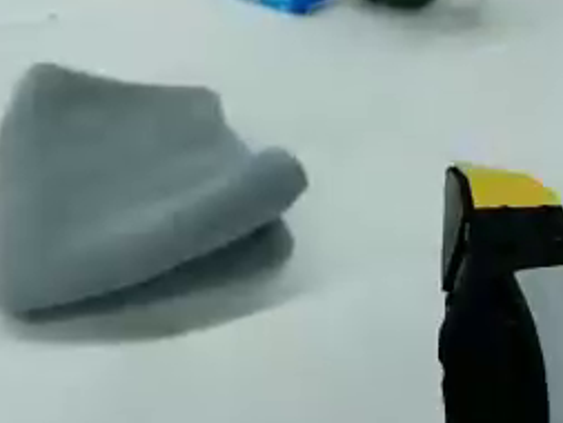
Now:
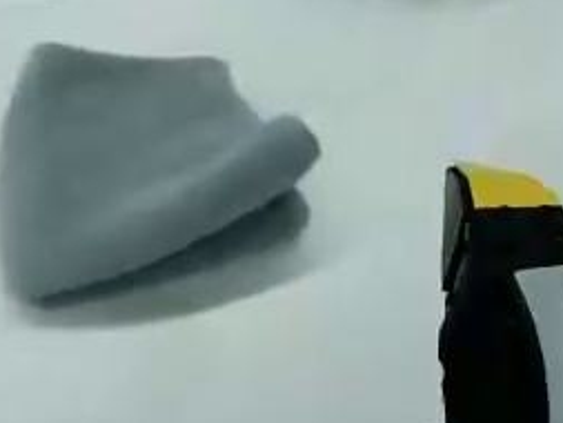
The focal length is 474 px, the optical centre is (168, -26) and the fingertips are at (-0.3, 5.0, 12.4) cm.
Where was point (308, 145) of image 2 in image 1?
[296, 177]
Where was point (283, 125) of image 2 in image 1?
[272, 157]
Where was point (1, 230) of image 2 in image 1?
out of view
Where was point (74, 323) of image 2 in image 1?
[62, 338]
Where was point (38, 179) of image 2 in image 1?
[30, 195]
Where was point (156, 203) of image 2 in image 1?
[145, 226]
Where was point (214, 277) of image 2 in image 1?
[201, 300]
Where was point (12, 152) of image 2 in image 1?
[4, 168]
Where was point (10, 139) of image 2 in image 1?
[2, 154]
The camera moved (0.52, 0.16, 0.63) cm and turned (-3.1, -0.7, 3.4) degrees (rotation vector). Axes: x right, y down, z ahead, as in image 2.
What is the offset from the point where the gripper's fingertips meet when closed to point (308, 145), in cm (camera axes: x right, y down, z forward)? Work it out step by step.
Match in image 1: (296, 177)
Lens distortion: too large to triangulate
Depth: about 23.7 cm
Right of the camera: about 7.6 cm
Down from the camera: about 9.3 cm
From the fingertips = (right, down, depth) - fingertips = (7.6, 9.3, 23.7) - (-0.3, 5.0, 12.4) = (7.9, 4.3, 11.3) cm
If I closed now, would that point be between the fingertips? no
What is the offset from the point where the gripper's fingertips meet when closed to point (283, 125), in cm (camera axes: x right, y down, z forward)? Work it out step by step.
Match in image 1: (272, 157)
Lens distortion: too large to triangulate
Depth: about 24.0 cm
Right of the camera: about 6.2 cm
Down from the camera: about 8.1 cm
From the fingertips = (right, down, depth) - fingertips = (6.2, 8.1, 24.0) - (-0.3, 5.0, 12.4) = (6.5, 3.1, 11.6) cm
If I closed now, would that point be between the fingertips? no
